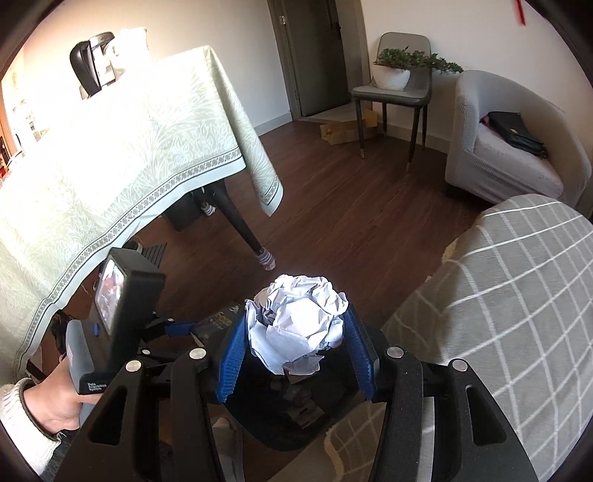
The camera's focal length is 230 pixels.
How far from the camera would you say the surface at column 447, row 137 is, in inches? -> 44.7
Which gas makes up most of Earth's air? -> Nitrogen.
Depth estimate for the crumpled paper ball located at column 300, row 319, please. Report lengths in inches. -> 3.8
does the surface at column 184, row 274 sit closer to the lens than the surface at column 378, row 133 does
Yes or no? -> Yes
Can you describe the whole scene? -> The view is of a room with a dark wooden floor, a table under a pale patterned cloth on the left, and a grey checked cover on the right. At the back, a potted plant sits on a chair beside an armchair with a dark item on its seat. In the foreground, a gripper with blue-lined jaws holds a wad of white paper over a dark container.
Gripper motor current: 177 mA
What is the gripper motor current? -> The gripper motor current is 177 mA.
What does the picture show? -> A hand-held gripper holds a crumpled ball of white paper in a room with a dark wooden floor, a table and chairs.
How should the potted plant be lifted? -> By its pot, keeping it upright.
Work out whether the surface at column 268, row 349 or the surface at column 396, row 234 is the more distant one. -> surface at column 396, row 234
